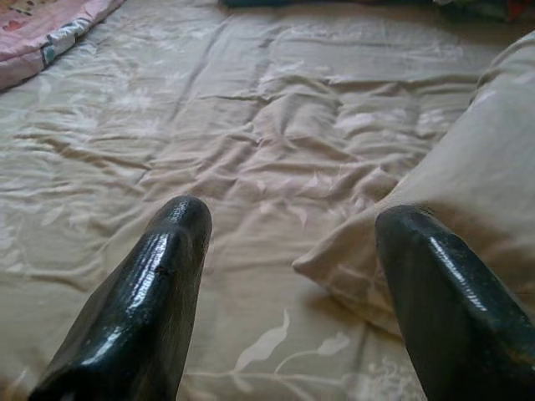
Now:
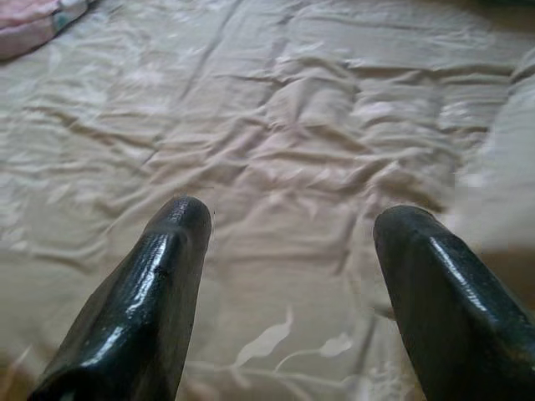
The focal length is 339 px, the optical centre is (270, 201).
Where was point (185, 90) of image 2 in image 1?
[173, 112]
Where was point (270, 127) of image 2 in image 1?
[257, 142]
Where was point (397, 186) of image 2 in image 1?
[382, 190]
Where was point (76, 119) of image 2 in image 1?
[68, 145]
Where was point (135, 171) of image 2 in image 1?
[127, 191]
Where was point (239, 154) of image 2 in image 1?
[229, 169]
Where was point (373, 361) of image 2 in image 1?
[370, 357]
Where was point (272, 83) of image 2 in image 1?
[257, 102]
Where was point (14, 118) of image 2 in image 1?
[6, 146]
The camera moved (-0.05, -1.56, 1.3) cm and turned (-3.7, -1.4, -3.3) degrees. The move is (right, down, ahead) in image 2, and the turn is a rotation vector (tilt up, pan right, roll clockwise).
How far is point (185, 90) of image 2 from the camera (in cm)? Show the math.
In image 1: (173, 112)
Lens distortion: small
Without the rotation = (173, 112) rotated by (3.7, 1.4, 3.3) degrees = (186, 84)
Parallax in y = 84 - 90 = -6 px, too small to triangulate
Depth ≈ 58.3 cm
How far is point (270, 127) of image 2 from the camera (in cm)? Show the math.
In image 1: (257, 142)
Lens distortion: small
Without the rotation = (257, 142) rotated by (3.7, 1.4, 3.3) degrees = (269, 119)
Parallax in y = 119 - 127 = -8 px, too small to triangulate
Depth ≈ 51.5 cm
